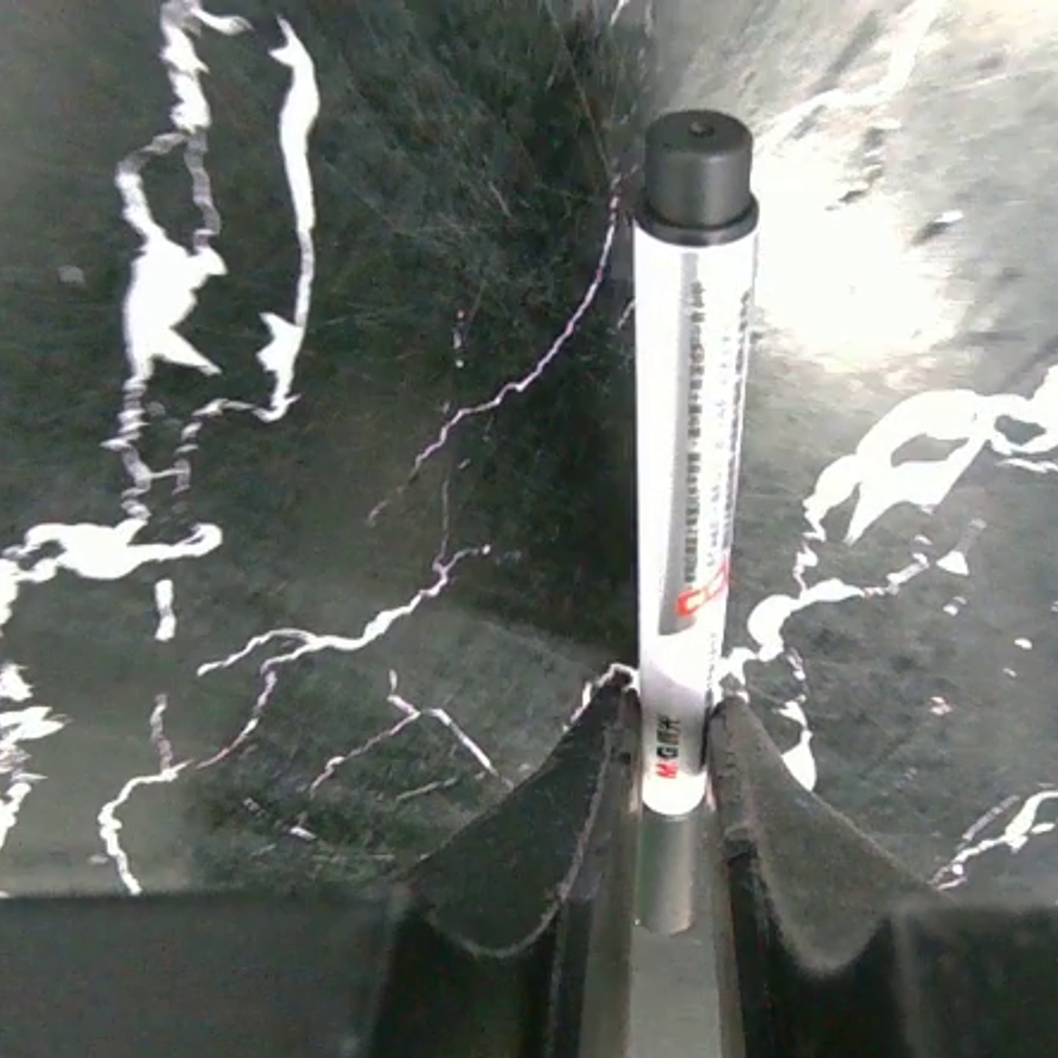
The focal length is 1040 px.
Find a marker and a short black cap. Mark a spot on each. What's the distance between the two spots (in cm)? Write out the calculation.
Marker: at (696, 208), depth: about 9.0 cm
Short black cap: at (696, 142), depth: about 8.8 cm
Offset in the image plane: about 0.5 cm
Depth offset = 9.0 - 8.8 = 0.2 cm
Straight-line distance = sqrt(offset in the image plane^2 + depth offset^2) = sqrt(0.5^2 + 0.2^2) = 0.5 cm
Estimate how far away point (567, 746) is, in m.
0.12
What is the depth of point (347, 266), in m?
0.11
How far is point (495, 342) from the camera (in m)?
0.12
